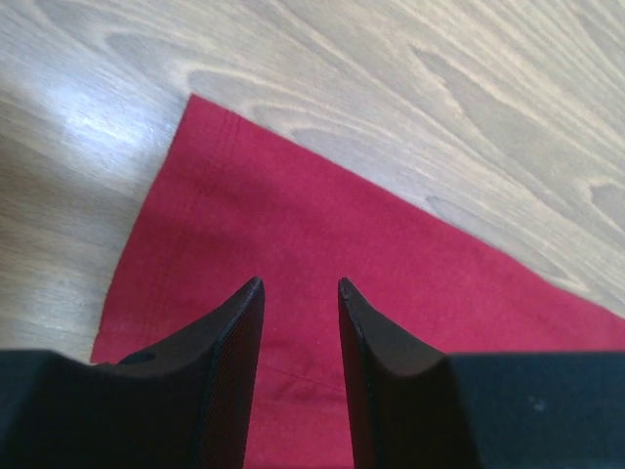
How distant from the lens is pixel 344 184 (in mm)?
216

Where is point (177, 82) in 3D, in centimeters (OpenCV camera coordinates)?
(-6.5, -7.3, 17.8)

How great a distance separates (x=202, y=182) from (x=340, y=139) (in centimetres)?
7.9

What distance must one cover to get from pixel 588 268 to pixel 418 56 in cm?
22.5

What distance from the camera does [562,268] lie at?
11.69 inches

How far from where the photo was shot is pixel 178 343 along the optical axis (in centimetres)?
8.4

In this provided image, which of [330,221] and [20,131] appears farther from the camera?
[330,221]

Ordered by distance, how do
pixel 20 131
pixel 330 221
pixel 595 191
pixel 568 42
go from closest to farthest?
pixel 20 131, pixel 330 221, pixel 568 42, pixel 595 191

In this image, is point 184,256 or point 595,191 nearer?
point 184,256

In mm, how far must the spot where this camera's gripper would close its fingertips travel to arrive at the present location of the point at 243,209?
67

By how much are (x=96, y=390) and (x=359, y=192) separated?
0.191 m

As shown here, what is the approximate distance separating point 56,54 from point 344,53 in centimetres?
13.5

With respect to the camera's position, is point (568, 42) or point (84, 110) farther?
point (568, 42)

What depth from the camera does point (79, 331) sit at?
0.179 metres

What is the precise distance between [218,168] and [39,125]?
3.00 inches

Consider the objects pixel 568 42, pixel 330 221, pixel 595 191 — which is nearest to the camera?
pixel 330 221

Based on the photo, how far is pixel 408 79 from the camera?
0.222 metres

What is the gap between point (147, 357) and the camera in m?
0.075

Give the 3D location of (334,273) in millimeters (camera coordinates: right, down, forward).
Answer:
(11, 20, 222)

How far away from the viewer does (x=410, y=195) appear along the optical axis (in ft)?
0.770

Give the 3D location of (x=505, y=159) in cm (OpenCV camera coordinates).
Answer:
(13.0, -5.4, 25.9)

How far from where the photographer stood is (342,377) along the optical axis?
0.229 meters

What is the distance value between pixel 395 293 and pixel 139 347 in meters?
0.147

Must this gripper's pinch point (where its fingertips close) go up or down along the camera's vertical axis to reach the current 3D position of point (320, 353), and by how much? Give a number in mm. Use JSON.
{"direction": "down", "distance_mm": 48}

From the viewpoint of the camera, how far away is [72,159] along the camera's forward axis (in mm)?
167

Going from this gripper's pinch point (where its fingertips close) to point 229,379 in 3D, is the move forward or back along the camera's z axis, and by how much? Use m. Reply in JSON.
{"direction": "back", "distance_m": 0.062}

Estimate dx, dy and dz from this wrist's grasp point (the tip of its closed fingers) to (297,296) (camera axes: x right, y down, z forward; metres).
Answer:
(-0.004, 0.013, 0.066)
